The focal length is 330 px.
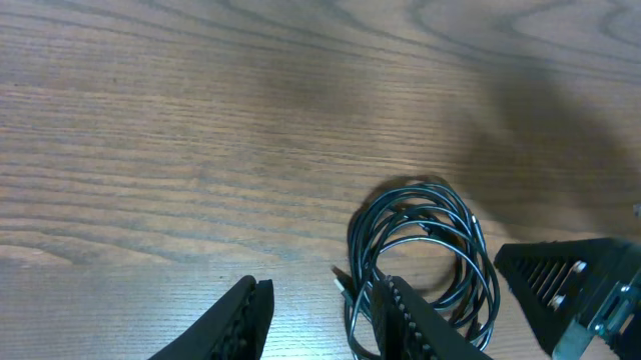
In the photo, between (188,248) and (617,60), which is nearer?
(188,248)

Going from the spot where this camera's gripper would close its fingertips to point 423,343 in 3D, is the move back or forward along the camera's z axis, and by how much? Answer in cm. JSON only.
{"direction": "back", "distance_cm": 2.9}

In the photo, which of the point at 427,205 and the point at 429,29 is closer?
the point at 427,205

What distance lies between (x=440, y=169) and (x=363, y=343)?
178 mm

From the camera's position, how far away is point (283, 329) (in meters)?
0.28

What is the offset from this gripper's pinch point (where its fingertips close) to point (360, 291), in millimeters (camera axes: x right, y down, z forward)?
(32, 59, 176)

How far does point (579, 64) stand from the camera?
0.37 meters

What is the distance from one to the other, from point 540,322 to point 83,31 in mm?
394

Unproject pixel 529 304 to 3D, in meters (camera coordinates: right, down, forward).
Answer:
(0.118, 0.071, 0.185)

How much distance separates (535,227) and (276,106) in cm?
28.8

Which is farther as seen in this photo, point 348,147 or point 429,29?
point 429,29

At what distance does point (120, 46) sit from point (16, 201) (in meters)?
0.15

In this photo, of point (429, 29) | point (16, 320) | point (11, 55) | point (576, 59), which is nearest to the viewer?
point (16, 320)

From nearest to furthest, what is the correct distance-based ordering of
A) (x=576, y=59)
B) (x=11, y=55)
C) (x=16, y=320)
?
(x=16, y=320), (x=11, y=55), (x=576, y=59)

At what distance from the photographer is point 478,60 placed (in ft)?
1.13

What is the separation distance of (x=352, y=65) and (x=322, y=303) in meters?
0.22

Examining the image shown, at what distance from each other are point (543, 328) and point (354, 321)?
0.471 feet

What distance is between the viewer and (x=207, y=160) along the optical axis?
28.1 cm

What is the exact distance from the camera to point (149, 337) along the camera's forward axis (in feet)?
0.84

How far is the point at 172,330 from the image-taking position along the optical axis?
0.26m

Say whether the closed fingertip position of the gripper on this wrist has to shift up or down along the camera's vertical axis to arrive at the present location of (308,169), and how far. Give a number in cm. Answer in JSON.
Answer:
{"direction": "up", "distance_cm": 4.4}

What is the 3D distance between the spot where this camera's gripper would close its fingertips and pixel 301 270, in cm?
19.6

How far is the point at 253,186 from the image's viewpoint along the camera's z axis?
286 mm

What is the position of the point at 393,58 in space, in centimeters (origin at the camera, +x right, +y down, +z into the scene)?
(7.0, -12.2, 32.5)

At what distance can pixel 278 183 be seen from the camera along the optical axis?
29.0cm

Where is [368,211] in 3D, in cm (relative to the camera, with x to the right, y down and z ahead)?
(4.0, 2.8, 29.2)

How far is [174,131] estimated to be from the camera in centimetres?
27.9
